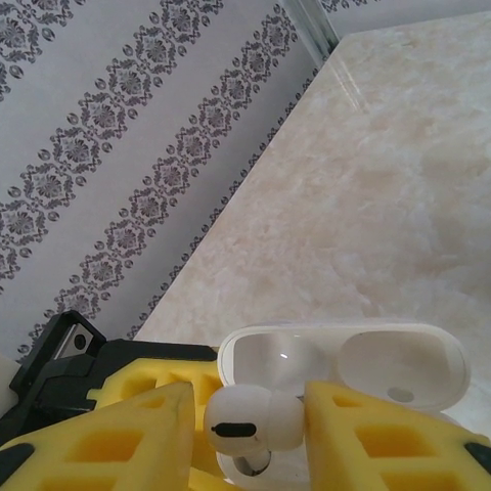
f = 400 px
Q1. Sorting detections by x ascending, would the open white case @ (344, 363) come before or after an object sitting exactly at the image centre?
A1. After

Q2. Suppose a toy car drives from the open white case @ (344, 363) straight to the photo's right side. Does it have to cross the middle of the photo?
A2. No

